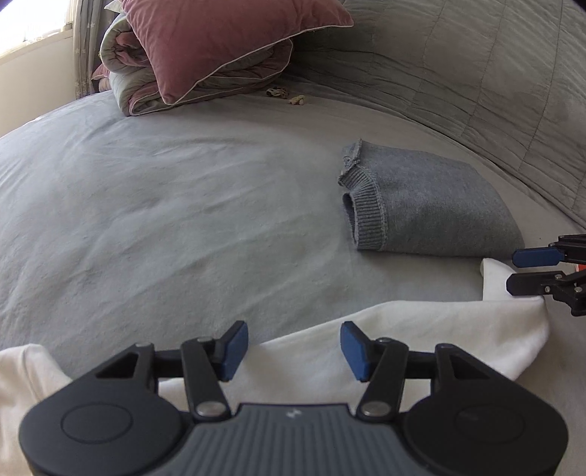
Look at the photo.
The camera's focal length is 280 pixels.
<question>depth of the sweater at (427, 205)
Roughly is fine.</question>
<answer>~226 mm</answer>
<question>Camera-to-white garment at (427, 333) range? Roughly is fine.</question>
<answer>~155 mm</answer>
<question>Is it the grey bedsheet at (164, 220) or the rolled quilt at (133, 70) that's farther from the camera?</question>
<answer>the rolled quilt</answer>
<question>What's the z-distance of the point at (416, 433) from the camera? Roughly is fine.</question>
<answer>~46 mm</answer>
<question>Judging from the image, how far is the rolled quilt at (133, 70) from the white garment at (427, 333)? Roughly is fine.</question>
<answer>~757 mm</answer>
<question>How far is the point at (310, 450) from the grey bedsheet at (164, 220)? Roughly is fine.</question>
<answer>~239 mm</answer>
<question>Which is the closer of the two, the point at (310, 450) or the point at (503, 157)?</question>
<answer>the point at (310, 450)</answer>
